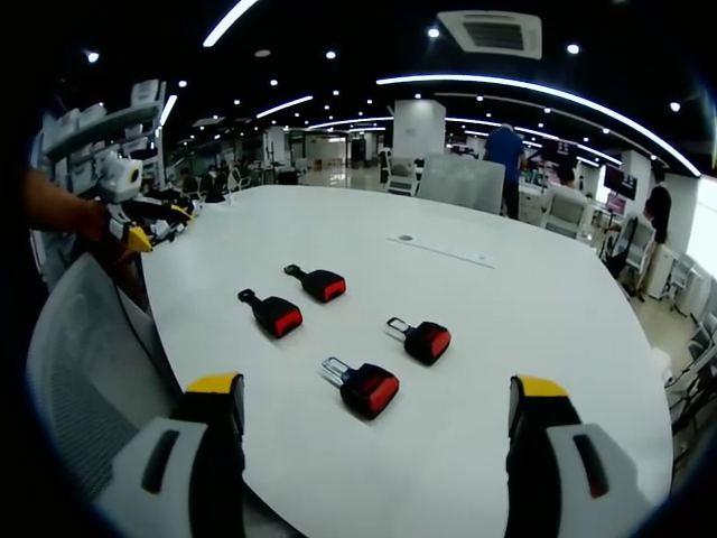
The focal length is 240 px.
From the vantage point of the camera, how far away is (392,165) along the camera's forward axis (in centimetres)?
317.0

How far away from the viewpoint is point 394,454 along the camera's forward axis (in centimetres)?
17.2

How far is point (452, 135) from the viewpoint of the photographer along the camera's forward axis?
18.623 ft

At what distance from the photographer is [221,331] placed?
0.30m

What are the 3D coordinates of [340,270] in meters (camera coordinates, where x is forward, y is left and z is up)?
(0.477, 0.055, 0.009)

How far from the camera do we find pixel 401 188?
10.140 ft

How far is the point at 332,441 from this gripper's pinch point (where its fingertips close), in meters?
0.12

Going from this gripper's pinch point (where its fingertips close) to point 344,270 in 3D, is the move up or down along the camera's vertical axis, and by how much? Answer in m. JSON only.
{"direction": "up", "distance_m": 0.070}

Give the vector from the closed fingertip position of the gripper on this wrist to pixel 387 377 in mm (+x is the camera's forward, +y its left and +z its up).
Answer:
(99, -16, -42)

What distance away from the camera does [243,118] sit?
4995 mm

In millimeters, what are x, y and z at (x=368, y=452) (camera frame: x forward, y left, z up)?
(174, -1, -164)

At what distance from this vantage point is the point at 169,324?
300mm

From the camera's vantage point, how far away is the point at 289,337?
0.31 meters

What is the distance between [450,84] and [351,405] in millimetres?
5616

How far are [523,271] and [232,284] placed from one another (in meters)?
0.66

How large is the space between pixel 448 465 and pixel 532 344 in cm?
22.8

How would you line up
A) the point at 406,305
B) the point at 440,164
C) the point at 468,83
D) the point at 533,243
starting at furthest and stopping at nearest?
the point at 468,83
the point at 440,164
the point at 533,243
the point at 406,305

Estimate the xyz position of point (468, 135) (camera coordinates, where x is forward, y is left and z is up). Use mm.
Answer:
(5520, -2933, 4044)

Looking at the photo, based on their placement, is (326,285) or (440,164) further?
(440,164)

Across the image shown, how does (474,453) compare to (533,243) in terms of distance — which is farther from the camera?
(533,243)

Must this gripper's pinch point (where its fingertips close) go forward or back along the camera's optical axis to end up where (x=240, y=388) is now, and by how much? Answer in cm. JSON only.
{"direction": "back", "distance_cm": 3.3}

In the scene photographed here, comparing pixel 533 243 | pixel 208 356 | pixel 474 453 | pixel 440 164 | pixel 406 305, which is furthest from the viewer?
pixel 440 164

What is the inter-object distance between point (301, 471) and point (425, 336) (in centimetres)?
20.4

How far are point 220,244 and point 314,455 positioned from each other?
0.64 meters

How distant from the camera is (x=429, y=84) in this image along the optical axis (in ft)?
12.33

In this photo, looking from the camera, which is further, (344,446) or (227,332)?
(227,332)

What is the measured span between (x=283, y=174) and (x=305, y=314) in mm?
5813
